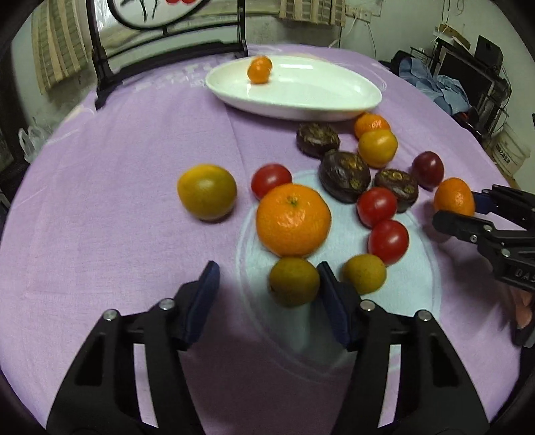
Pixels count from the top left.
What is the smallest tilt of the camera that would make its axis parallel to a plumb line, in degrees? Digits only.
32

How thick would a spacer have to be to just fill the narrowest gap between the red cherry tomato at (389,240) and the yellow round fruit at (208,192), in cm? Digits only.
9.1

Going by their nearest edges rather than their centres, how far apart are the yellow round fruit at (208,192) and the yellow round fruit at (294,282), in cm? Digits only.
4.8

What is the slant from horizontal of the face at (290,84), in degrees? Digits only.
1

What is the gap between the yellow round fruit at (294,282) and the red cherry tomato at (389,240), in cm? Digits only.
4.2

